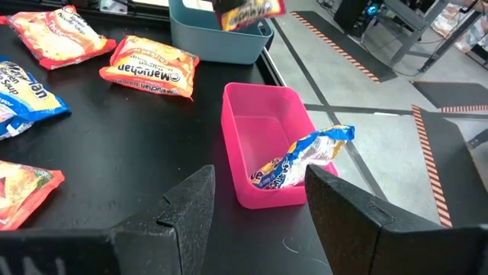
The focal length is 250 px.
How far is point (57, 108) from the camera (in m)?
0.324
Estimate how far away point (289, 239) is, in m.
0.316
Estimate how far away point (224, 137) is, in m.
0.396
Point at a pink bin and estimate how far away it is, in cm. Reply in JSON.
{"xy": [262, 141], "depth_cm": 41.1}
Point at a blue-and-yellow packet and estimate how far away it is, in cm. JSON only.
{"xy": [300, 156], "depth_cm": 25.3}
